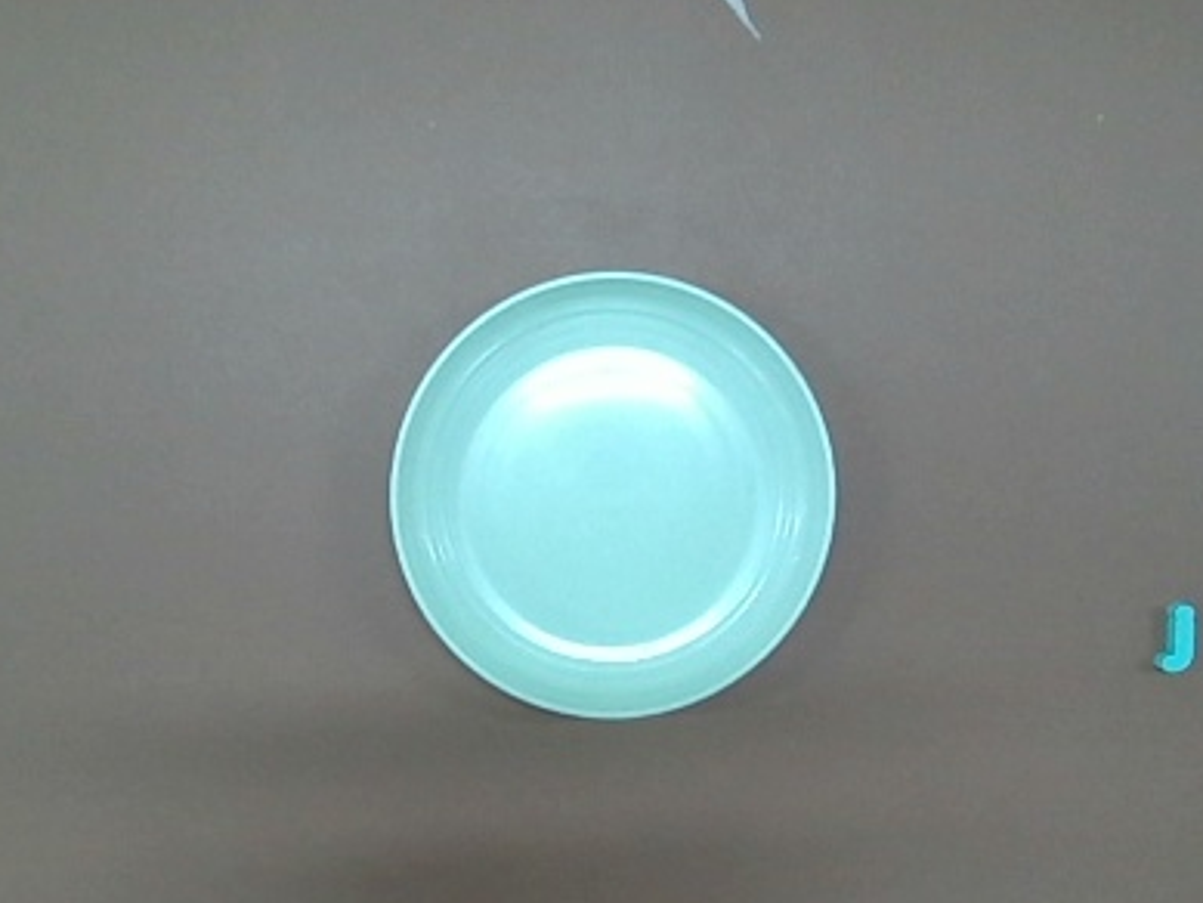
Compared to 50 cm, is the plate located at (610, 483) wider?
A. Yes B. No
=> B.
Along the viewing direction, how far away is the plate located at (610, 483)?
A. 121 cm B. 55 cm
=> B.
